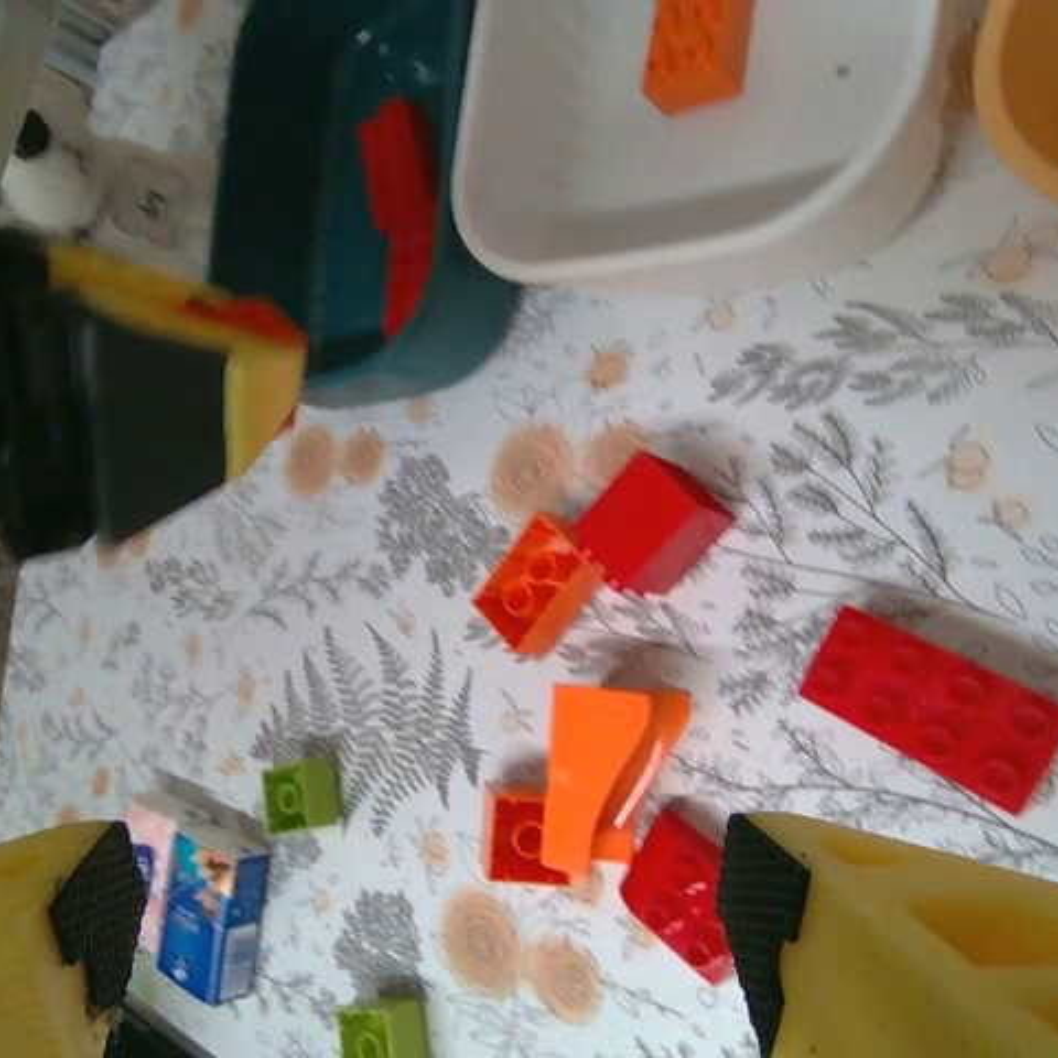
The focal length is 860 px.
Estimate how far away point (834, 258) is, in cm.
27.7
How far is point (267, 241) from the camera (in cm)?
46.0
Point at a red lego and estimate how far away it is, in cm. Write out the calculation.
Position in the image: (935, 706)
Edge pixels: (910, 757), (960, 658)
Apparent size = √((960 - 910)² + (757 - 658)²) = 111 px
Actual size ≈ 3.1 cm
Depth = focal length · actual size / apparent size = 860 · 3.1 / 111 = 24.0 cm
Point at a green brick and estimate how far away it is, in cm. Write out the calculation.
Position in the image: (305, 792)
Edge pixels: (298, 763), (306, 826)
Apparent size = √((306 - 298)² + (826 - 763)²) = 64 px
Actual size ≈ 3.0 cm
Depth = focal length · actual size / apparent size = 860 · 3.0 / 64 = 40.3 cm
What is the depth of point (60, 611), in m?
0.64
